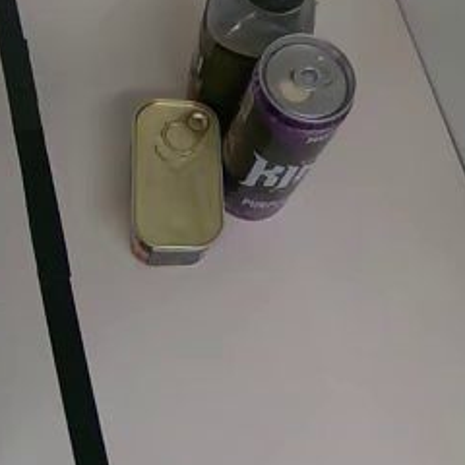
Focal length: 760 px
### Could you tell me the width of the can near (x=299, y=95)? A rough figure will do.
Somewhere near 2 inches.

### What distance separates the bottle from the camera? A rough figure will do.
Close to 17 inches.

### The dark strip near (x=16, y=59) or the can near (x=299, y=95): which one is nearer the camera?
The can is nearer the lens.

